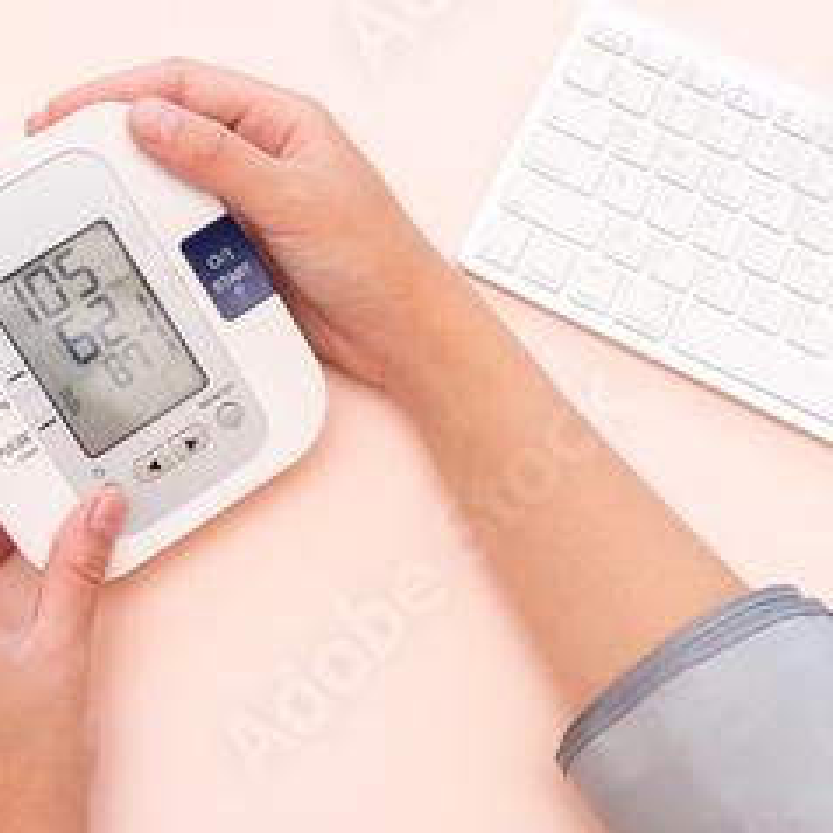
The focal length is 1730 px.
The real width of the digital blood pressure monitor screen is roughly 1.9 inches.
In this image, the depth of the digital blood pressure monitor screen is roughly 22.9 inches.
